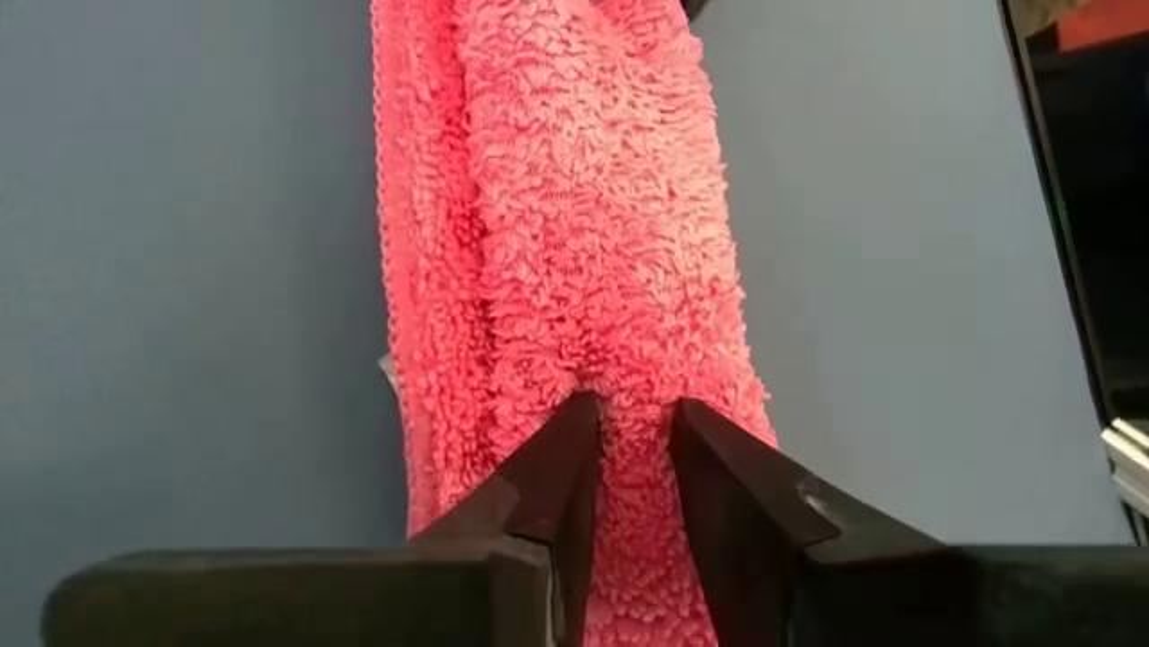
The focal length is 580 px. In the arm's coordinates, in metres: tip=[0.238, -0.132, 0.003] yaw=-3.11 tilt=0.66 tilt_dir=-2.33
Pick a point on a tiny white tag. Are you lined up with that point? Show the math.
Tiny white tag: pixel (385, 369)
Going straight down, the gripper lands at: (633, 431)
Error right in the picture ≈ -0.041 m
Error up in the picture ≈ 0.012 m
Picture right, in the arm's axes = (cos(yaw), sin(yaw)) = (cos(-3.11), sin(-3.11)) = (-1.000, -0.032)
Picture up, in the arm's axes = (-sin(yaw), cos(yaw)) = (0.032, -1.000)
Move = error right × picture right + error up × picture up = -0.041 × (-1.000, -0.032) + 0.012 × (0.032, -1.000) = (0.041, -0.011) m
Goal = tip + move = (0.238, -0.132) + (0.041, -0.011) = (0.279, -0.143) m
Distance to move = √(0.041² + (-0.011)²) = 0.042 m
Lined up (within 0.02 m)? 0.042 ≥ 0.02, so no
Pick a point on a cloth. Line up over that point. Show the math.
Cloth: pixel (632, 471)
Going straight down, the gripper lands at: (633, 431)
Error right in the picture ≈ -0.002 m
Error up in the picture ≈ -0.007 m
Picture right, in the arm's axes = (cos(yaw), sin(yaw)) = (cos(-3.11), sin(-3.11)) = (-1.000, -0.032)
Picture up, in the arm's axes = (-sin(yaw), cos(yaw)) = (0.032, -1.000)
Move = error right × picture right + error up × picture up = -0.002 × (-1.000, -0.032) + (-0.007) × (0.032, -1.000) = (0.002, 0.007) m
Goal = tip + move = (0.238, -0.132) + (0.002, 0.007) = (0.240, -0.125) m
Distance to move = √(0.002² + 0.007²) = 0.007 m
Already lined up (within 0.02 m)? 0.007 < 0.02, so yes
